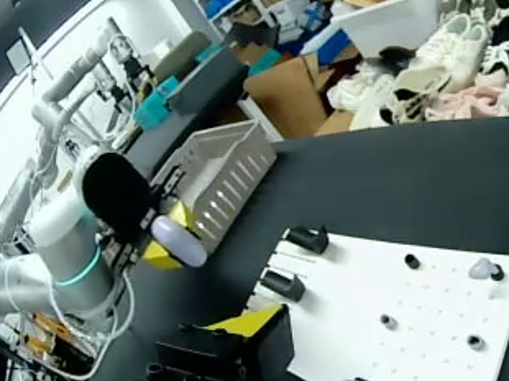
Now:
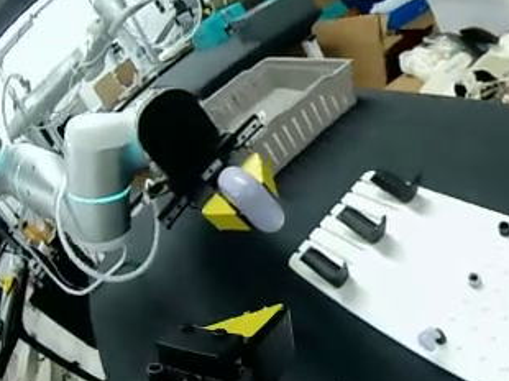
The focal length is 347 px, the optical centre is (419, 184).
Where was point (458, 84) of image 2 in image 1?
[383, 109]
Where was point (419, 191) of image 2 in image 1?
[331, 239]
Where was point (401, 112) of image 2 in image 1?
[316, 159]
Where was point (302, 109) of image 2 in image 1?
[224, 179]
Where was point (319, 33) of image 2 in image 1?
[251, 89]
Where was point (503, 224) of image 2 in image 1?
[409, 256]
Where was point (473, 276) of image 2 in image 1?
[385, 318]
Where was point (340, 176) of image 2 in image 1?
[267, 238]
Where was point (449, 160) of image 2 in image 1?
[358, 198]
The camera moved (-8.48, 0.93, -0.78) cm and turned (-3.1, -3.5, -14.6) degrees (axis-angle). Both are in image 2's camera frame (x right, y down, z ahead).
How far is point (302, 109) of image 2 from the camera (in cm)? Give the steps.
Match in image 1: (224, 179)
Lens distortion: too large to triangulate
Depth ≈ 51.5 cm
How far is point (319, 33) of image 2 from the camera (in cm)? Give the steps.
Match in image 1: (251, 89)
Lens distortion: too large to triangulate
Depth ≈ 170.2 cm
